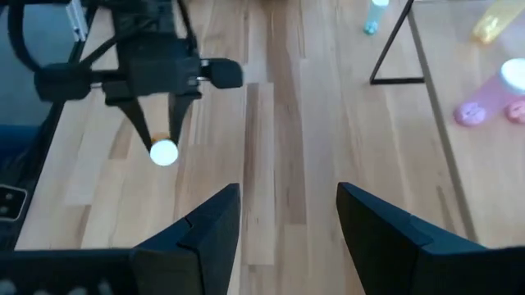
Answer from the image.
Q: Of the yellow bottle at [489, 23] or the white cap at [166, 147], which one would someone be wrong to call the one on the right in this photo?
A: the white cap
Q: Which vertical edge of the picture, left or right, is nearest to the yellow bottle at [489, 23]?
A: right
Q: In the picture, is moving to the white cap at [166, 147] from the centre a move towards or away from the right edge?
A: away from
